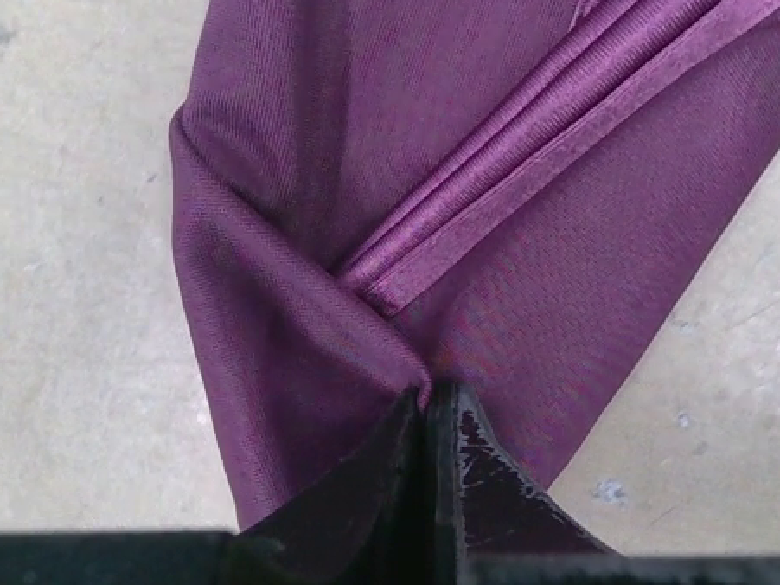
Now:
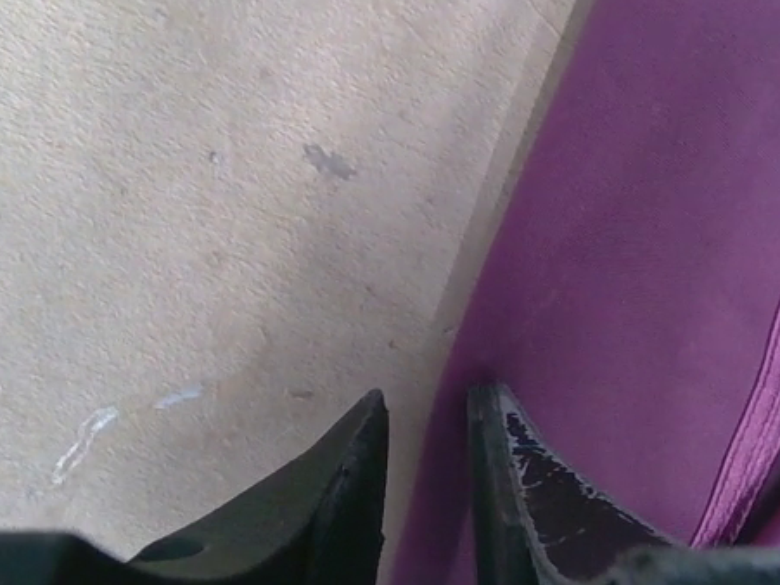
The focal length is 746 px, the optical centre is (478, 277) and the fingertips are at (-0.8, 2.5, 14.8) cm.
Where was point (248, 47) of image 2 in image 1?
out of view
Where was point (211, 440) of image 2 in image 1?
out of view
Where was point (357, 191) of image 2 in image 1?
[21, 53]
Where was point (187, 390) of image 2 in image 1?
out of view
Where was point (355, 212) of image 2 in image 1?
[26, 74]
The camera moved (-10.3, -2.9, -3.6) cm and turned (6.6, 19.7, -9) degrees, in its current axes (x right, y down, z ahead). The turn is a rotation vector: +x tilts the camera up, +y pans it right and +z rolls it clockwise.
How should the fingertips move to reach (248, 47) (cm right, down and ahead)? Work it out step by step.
Same point in image 1: out of view, so can't triangulate
Estimated depth ≈ 13.9 cm
Right of the camera = (x - centre x) × depth / focal length = (248 - 478) × 13.9 / 746 = -4.3 cm
Down from the camera = (y - centre y) × depth / focal length = (47 - 277) × 13.9 / 746 = -4.3 cm
From the fingertips = (right, down, depth) - fingertips = (-4.3, -4.3, 13.9) - (-0.8, 2.5, 14.8) = (-3.5, -6.8, -0.9) cm
Between the fingers? no
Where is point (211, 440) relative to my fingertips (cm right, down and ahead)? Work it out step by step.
Same point in image 1: out of view, so can't triangulate
Estimated depth ≈ 14.5 cm
Right of the camera = (x - centre x) × depth / focal length = (211 - 478) × 14.5 / 746 = -5.2 cm
Down from the camera = (y - centre y) × depth / focal length = (440 - 277) × 14.5 / 746 = 3.2 cm
From the fingertips = (right, down, depth) - fingertips = (-5.2, 3.2, 14.5) - (-0.8, 2.5, 14.8) = (-4.4, 0.7, -0.3) cm
Between the fingers? maybe
